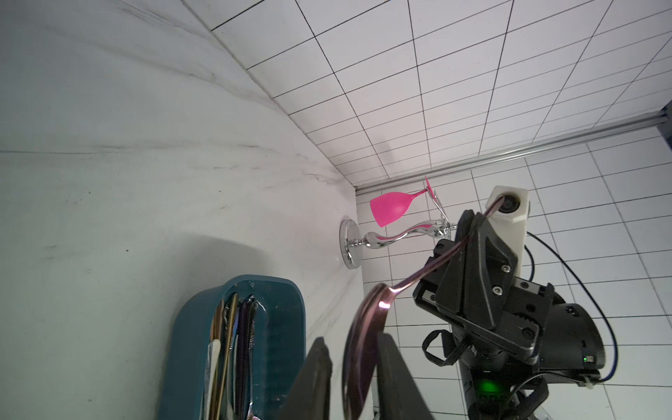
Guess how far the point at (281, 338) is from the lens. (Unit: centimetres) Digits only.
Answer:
34.0
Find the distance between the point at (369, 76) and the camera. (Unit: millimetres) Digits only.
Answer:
469
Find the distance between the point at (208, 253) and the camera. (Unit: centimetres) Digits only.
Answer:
29.6
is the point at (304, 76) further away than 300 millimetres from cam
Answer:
Yes.
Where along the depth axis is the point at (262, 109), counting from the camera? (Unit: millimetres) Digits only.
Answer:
458
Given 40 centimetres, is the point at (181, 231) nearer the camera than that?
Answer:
Yes.
